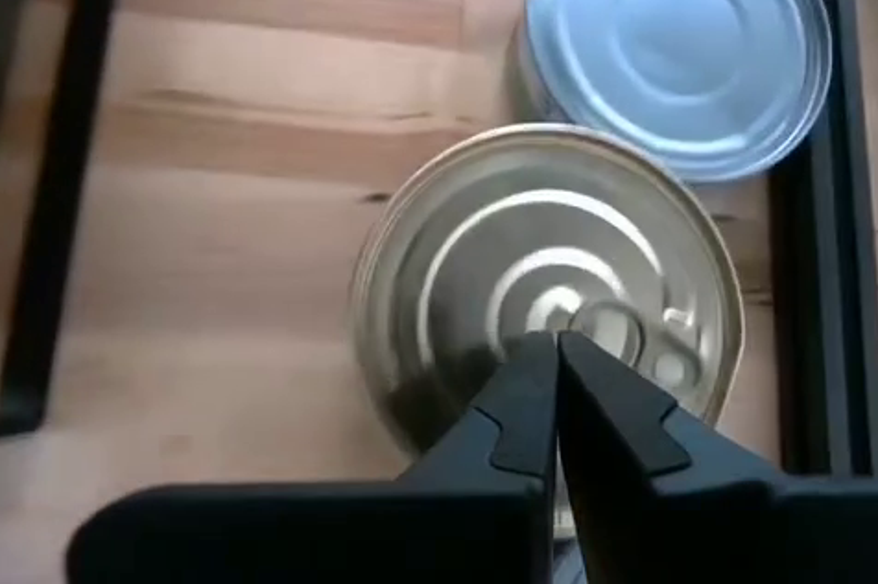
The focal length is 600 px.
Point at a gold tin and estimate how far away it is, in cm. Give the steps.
Pixel: (545, 295)
Edges: (351, 304), (732, 259)
Apparent size = √((732 − 351)² + (304 − 259)²) = 384 px
Physical size ≈ 8.3 cm
Distance = focal length × physical size ÷ apparent size = 600 × 8.3 ÷ 384 = 13.0 cm
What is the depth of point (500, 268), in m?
0.127
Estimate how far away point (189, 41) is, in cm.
16.6
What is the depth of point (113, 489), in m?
0.146
